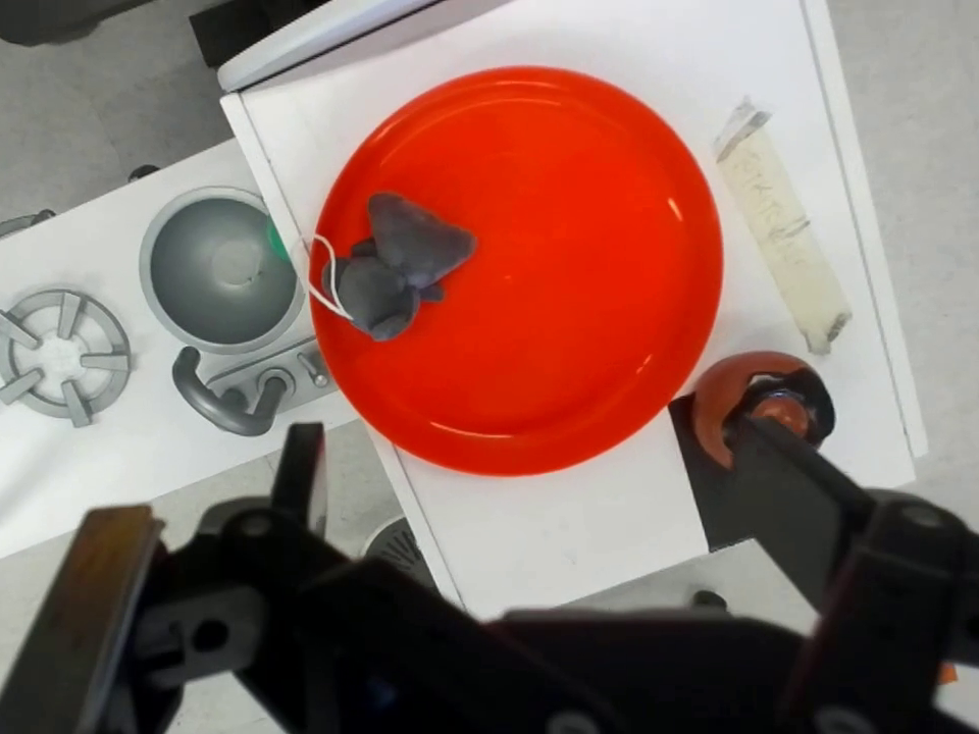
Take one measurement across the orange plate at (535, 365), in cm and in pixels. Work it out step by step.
Physical size ≈ 18.1 cm
Edge pixels: (502, 474), (534, 67)
Size in pixels = √((534 − 502)² + (474 − 67)²) = 408 px
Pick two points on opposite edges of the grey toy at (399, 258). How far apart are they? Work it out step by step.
Physical size ≈ 5.8 cm
Edge pixels: (356, 327), (429, 213)
Size in pixels = √((429 − 356)² + (327 − 213)²) = 135 px
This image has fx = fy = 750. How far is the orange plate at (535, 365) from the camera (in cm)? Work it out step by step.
Depth = focal length × physical size / size in pixels = 750 × 18.1 / 408 = 33.3 cm
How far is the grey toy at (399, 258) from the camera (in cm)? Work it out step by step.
Depth = focal length × physical size / size in pixels = 750 × 5.8 / 135 = 32.2 cm
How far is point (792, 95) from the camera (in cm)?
32.4
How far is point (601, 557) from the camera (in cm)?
38.8
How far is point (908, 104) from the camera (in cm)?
110.0
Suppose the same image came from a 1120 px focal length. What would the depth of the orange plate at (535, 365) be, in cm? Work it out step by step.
Depth = focal length × physical size / size in pixels = 1120 × 18.1 / 408 = 49.7 cm
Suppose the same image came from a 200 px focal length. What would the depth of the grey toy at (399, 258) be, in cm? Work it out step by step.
Depth = focal length × physical size / size in pixels = 200 × 5.8 / 135 = 8.6 cm
